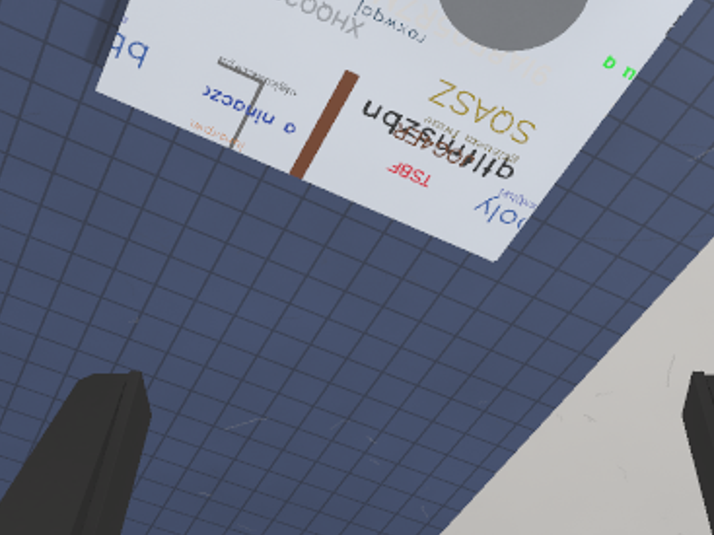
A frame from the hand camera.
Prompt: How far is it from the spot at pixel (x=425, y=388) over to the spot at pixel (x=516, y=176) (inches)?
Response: 4.4 in.

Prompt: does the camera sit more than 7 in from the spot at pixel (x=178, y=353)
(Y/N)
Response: Y.

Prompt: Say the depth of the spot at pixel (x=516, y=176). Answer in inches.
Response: 12.1 in.

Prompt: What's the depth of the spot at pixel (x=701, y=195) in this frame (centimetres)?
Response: 32.6 cm.

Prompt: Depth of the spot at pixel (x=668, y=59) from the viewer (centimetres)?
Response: 29.6 cm.

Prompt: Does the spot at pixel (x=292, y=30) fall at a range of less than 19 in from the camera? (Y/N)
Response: Y.

